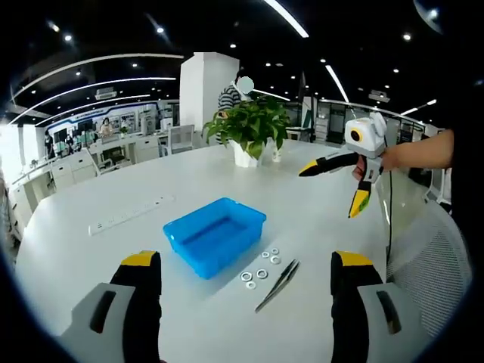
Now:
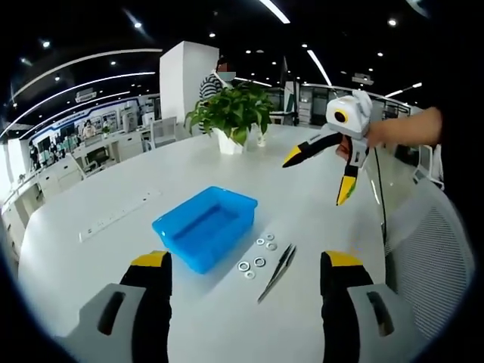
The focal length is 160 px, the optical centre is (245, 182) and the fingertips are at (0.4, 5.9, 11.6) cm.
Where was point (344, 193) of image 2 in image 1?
[357, 205]
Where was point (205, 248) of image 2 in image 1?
[212, 255]
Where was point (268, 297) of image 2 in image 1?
[266, 307]
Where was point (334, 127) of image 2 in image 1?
[351, 147]
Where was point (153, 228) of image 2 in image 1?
[164, 231]
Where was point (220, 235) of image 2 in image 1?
[227, 244]
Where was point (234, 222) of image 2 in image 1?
[243, 233]
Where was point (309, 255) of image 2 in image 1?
[313, 270]
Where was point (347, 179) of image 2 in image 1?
[360, 193]
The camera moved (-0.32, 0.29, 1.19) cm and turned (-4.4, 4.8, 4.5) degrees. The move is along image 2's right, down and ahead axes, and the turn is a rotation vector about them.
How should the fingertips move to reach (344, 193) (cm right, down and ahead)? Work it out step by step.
In image 1: (357, 205)
Lens distortion: too large to triangulate
Estimated depth ≈ 22.8 cm
Right of the camera ≈ 16.4 cm
Down from the camera ≈ 1.9 cm
Offset = (right, down, depth) − fingertips = (16.4, 1.9, 22.8) − (0.4, 5.9, 11.6) = (16.0, -4.0, 11.2) cm
Would closing now pinch that exact spot? no
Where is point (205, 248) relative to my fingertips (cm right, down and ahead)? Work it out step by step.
In image 1: (212, 255)
Lens distortion: small
Without the rotation = (212, 255) rotated by (4.4, -4.8, -4.5) degrees = (204, 245)
Disparity in y = 245 − 248 = -3 px, too small to triangulate
Estimated depth ≈ 19.8 cm
Right of the camera ≈ -5.4 cm
Down from the camera ≈ 9.0 cm
Offset = (right, down, depth) − fingertips = (-5.4, 9.0, 19.8) − (0.4, 5.9, 11.6) = (-5.8, 3.1, 8.2) cm
Would closing now pinch that exact spot? no
